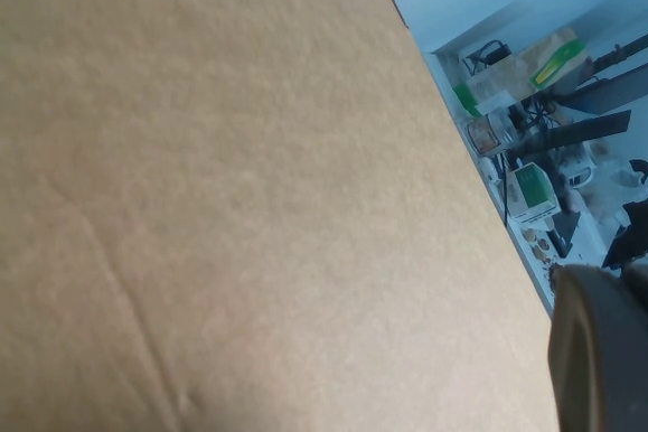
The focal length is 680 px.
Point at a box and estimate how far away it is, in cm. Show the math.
Location: (538, 67)
Edges: (463, 105), (582, 43)
Apparent span = sqrt((582 - 463)**2 + (105 - 43)**2) = 134 px
Physical span ~ 22.5 cm
Depth = focal length * physical span / apparent span = 680 * 22.5 / 134 = 114.2 cm
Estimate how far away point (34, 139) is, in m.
0.092
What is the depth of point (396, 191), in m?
0.169
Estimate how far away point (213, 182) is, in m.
0.116
